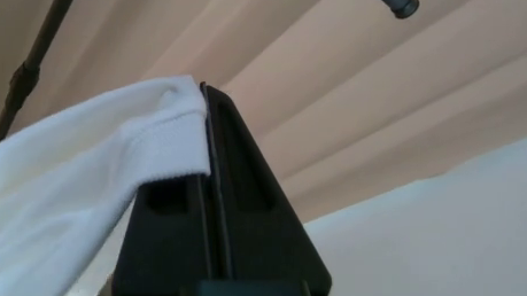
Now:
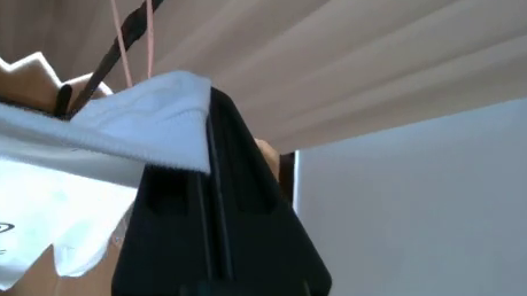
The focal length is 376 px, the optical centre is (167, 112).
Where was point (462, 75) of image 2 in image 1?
[358, 152]
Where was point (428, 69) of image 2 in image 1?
[328, 147]
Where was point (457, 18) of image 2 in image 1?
[340, 94]
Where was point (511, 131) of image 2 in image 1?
[414, 210]
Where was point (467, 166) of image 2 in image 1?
[385, 250]
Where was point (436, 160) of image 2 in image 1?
[357, 246]
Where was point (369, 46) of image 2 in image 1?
[271, 124]
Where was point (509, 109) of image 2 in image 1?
[408, 189]
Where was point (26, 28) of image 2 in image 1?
out of view
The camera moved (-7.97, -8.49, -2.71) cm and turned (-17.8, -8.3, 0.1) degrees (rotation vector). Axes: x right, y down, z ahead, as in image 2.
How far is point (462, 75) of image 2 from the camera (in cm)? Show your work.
Match in image 1: (358, 152)
Lens distortion: small
Corrected for the turn = (358, 152) rotated by (17.8, 8.3, -0.1) degrees = (437, 32)
Parallax in y = 32 - 75 = -43 px
Pixels from centre = 32 - 112 = -80 px
Depth = (focal length × move down - pixels from centre × move ahead) / parallax = (376 × (-8.49) - (-80) × (-2.71)) / (-43) = (-3192.24 - 216.8) / (-43) = -3409.04 / (-43) = 79.3 cm
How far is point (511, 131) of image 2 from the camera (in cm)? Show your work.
Match in image 1: (414, 210)
Lens distortion: too large to triangulate
Depth ≈ 92.4 cm
